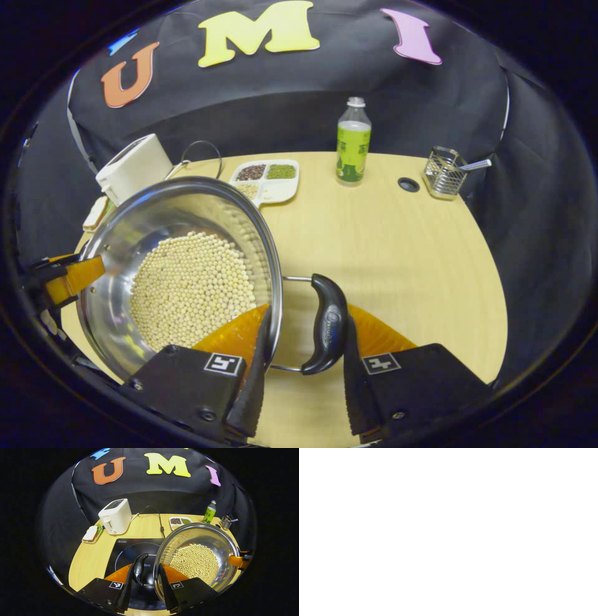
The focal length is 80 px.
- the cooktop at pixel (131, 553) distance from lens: 9.9 in.
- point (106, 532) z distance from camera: 16.0 in.
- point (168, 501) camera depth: 20.0 in.
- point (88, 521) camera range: 23.1 in.
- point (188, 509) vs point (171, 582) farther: Point (188, 509).
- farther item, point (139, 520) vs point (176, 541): Point (139, 520).
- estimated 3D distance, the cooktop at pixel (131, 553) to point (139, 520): 11.6 in.
